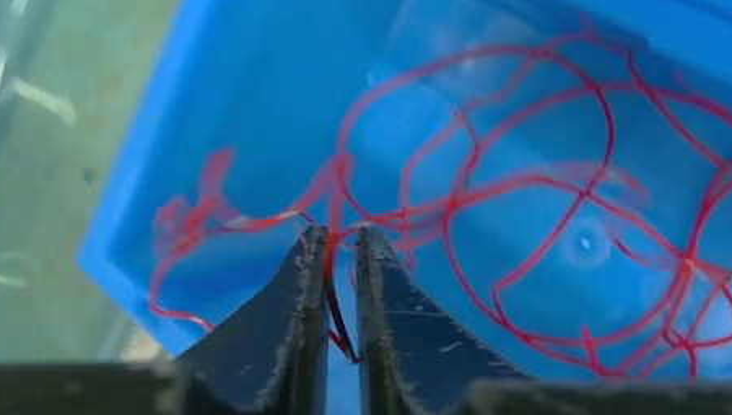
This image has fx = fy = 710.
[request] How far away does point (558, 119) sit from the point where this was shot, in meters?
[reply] Roughly 0.26 m from the viewpoint.
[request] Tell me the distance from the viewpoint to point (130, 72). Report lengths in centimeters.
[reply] The camera is 37 cm from point (130, 72).
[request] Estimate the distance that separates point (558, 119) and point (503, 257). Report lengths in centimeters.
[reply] About 6 cm.
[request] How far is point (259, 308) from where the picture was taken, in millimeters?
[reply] Close to 100 mm.
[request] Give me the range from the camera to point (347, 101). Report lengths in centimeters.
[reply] It's about 29 cm away.
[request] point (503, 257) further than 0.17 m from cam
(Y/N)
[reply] Y
